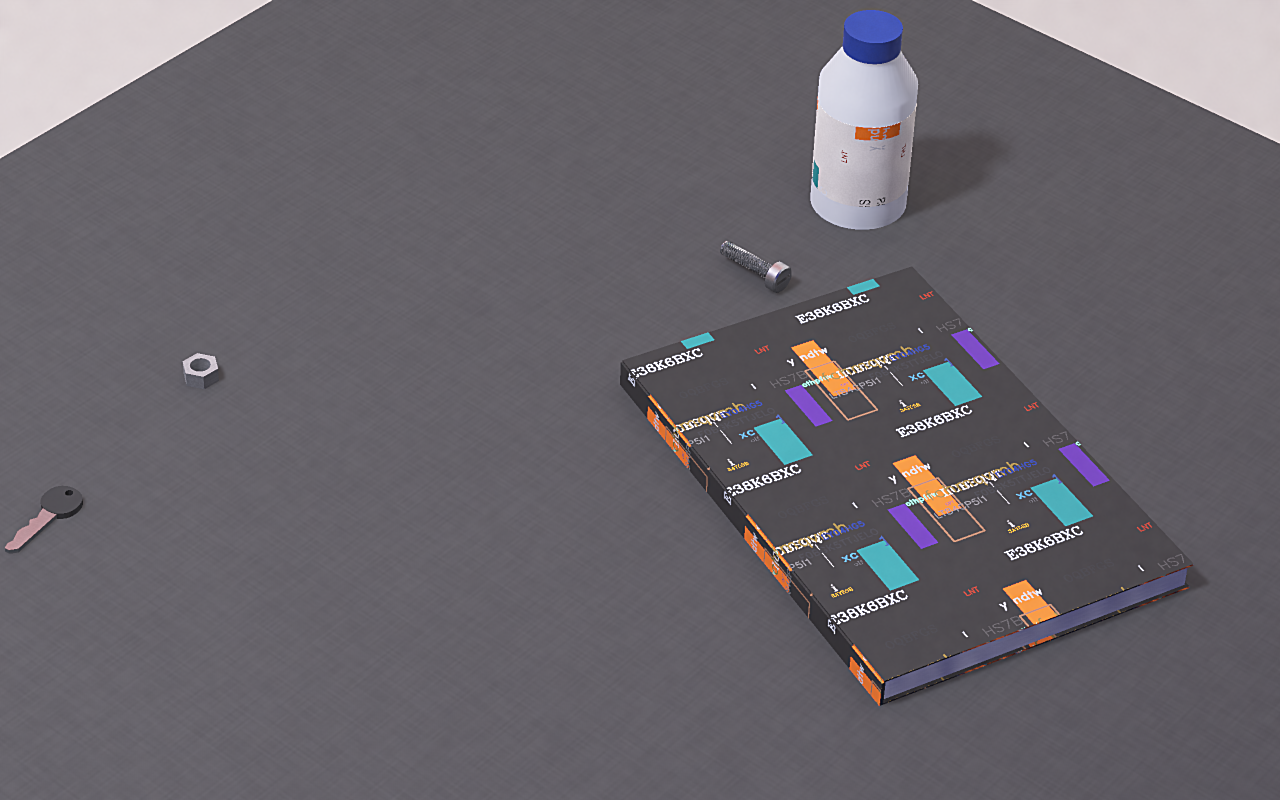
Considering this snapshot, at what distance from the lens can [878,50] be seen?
167.2cm

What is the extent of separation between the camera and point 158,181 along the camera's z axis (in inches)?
68.88

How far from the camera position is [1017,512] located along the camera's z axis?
60.89 inches

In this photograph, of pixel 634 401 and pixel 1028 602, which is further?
pixel 634 401

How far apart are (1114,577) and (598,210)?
377 millimetres

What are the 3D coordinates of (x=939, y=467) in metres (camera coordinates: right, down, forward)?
(0.143, 0.032, 1.569)

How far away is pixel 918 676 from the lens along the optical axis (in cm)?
147.4

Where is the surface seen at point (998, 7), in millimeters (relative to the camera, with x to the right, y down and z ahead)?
(339, -371, 3109)

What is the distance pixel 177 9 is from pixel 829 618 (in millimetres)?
1726

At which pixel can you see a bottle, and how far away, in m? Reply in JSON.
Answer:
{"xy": [864, 126], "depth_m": 1.690}

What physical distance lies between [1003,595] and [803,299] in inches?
9.70

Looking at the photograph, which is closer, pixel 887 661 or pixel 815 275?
pixel 887 661

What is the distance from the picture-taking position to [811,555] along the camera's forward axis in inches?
59.87

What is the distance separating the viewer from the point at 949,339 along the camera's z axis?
164.2 centimetres

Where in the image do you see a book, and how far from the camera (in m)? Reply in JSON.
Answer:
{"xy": [902, 482], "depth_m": 1.560}

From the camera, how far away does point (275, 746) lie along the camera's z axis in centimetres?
144.2

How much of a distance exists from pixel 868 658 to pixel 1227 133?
48.1cm

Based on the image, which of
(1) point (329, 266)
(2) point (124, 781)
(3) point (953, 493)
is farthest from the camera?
(1) point (329, 266)

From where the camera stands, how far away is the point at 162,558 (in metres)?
1.53
